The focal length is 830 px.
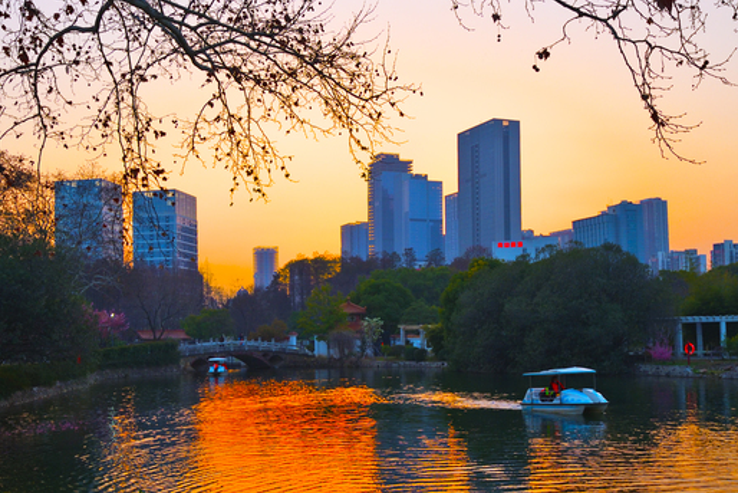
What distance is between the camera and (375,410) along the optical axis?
111 ft

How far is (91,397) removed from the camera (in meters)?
41.2

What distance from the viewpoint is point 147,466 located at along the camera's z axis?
65.8 ft

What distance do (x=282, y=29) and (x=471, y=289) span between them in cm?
5486

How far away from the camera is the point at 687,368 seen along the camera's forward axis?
49.5m

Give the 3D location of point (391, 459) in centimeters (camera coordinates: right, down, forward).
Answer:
(57, 544, 2098)

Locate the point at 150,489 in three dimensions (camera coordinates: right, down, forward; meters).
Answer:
(-4.60, 5.10, 17.11)

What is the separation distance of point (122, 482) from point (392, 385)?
31.1 metres

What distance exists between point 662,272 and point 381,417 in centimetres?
4586

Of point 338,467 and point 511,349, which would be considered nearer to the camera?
point 338,467

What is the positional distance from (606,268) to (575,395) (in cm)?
2690

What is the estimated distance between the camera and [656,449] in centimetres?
2197

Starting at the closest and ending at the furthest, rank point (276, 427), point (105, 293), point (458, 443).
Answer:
point (458, 443) → point (276, 427) → point (105, 293)

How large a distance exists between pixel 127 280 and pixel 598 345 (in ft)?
136

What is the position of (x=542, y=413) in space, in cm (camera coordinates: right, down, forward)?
(653, 631, 3122)

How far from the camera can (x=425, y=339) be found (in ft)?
244

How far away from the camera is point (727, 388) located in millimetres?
40315

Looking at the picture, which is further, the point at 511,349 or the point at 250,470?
the point at 511,349

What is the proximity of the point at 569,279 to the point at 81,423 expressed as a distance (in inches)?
1379

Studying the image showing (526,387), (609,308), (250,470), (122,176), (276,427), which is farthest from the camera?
(609,308)

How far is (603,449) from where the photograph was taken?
22249mm

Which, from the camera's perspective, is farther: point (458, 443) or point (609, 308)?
point (609, 308)

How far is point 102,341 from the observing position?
63.7 m
